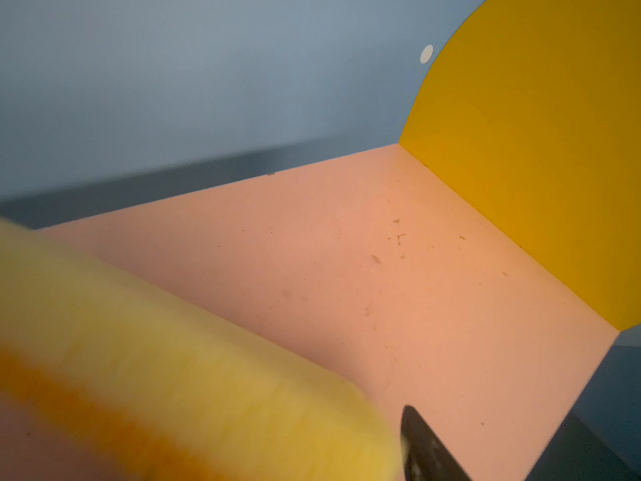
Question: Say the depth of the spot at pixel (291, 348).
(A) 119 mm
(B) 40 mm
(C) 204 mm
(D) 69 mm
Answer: (A)

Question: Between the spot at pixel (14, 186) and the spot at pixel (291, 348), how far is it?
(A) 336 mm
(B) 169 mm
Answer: (A)

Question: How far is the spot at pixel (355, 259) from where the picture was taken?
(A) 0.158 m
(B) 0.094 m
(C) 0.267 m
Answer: (A)

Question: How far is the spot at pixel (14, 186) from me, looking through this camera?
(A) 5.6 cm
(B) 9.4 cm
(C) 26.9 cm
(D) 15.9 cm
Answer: (C)

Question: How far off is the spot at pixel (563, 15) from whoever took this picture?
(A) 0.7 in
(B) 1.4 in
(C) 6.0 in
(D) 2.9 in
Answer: (C)

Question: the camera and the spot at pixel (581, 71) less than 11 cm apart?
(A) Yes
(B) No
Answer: (B)

